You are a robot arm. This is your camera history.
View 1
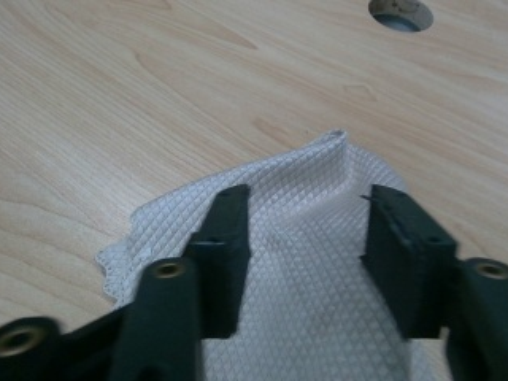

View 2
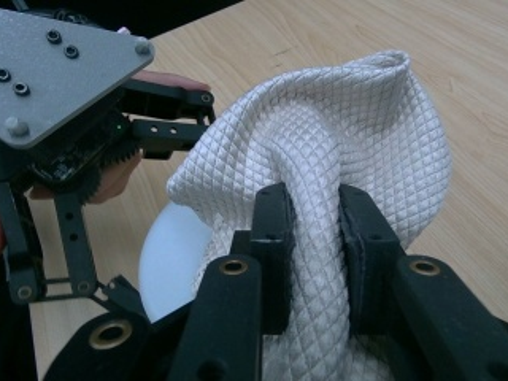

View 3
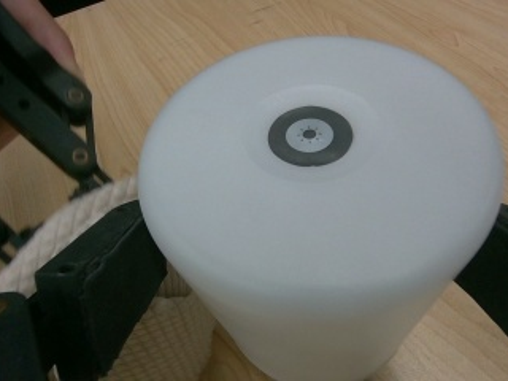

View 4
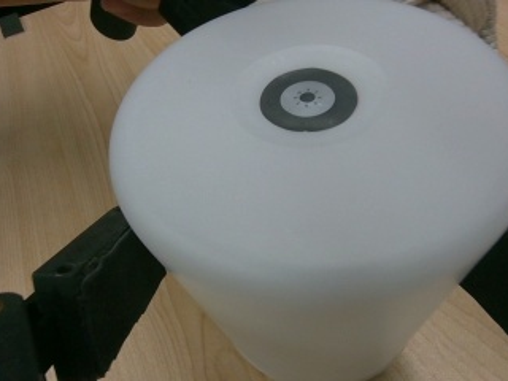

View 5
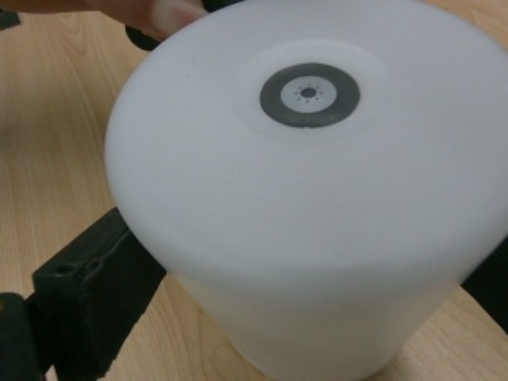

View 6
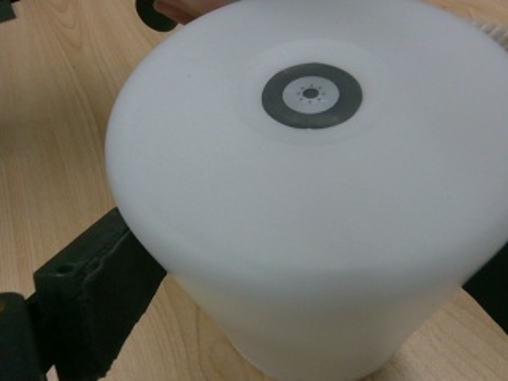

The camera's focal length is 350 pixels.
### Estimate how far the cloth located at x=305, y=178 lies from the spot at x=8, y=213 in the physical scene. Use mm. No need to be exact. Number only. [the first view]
133

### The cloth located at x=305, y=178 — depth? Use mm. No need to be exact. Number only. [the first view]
150

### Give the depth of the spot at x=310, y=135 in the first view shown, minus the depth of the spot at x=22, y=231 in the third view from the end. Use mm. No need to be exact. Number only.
-34

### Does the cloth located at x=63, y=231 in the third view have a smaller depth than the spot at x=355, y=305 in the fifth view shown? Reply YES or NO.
NO.

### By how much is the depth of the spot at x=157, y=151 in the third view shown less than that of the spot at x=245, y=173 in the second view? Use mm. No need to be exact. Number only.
35

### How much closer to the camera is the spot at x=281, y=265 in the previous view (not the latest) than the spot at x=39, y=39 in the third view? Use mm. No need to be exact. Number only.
78

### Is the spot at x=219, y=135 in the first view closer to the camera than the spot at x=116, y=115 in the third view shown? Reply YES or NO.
YES.

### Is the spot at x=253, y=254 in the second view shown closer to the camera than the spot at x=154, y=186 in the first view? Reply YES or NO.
YES.

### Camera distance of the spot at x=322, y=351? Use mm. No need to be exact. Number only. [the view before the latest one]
74

